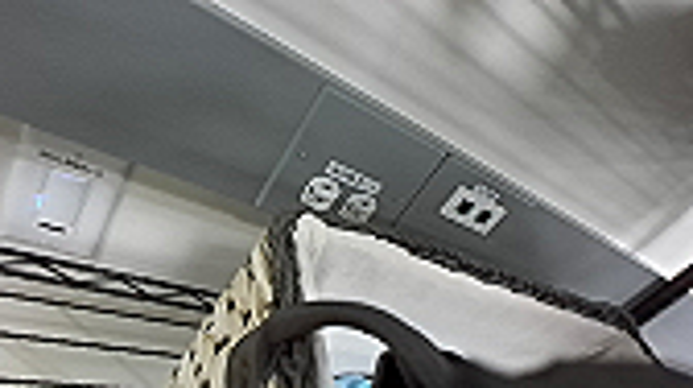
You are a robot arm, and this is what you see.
Question: Which is farther away in this picture, the surface at 47,241 or the surface at 616,237?
a. the surface at 47,241
b. the surface at 616,237
Answer: b

Question: Please identify which of the surface at 76,59 and the surface at 398,47 is nearest the camera.
a. the surface at 76,59
b. the surface at 398,47
Answer: a

Question: At what distance from the camera does the surface at 319,43 appear?
a. 28.3 centimeters
b. 13.0 centimeters
Answer: a

Question: what is distance of the surface at 509,105 to the camera
a. 19.0 centimeters
b. 65.9 centimeters
c. 10.2 centimeters
d. 35.4 centimeters
Answer: d

Question: What is the depth value of the surface at 183,291?
a. 51.3 centimeters
b. 76.0 centimeters
c. 34.6 centimeters
d. 23.3 centimeters
Answer: c

Question: Taking depth into account, what's the distance between the surface at 616,237 and the surface at 183,291?
a. 55.9 centimeters
b. 119.3 centimeters
Answer: a

